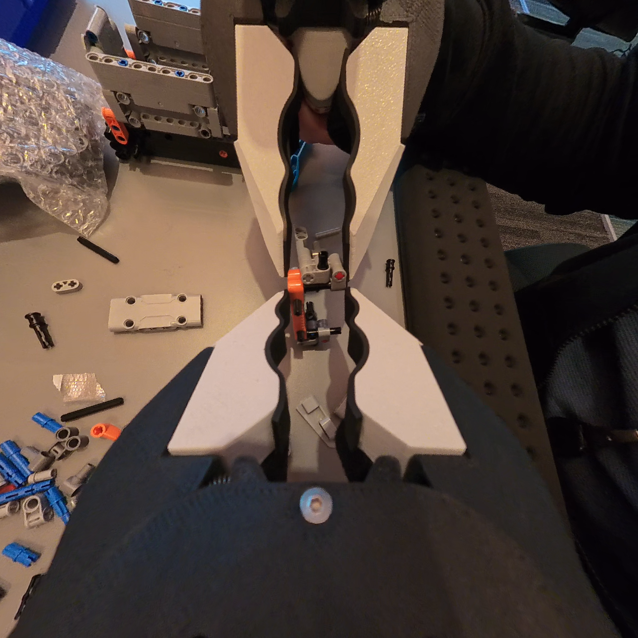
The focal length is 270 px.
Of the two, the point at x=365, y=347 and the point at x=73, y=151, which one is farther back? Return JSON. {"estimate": "point at x=73, y=151"}
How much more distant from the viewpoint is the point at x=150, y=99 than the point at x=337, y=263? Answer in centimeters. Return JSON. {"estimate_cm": 4}
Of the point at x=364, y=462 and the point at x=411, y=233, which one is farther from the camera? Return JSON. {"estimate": "point at x=411, y=233"}
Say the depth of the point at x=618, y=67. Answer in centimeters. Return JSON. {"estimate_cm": 23}
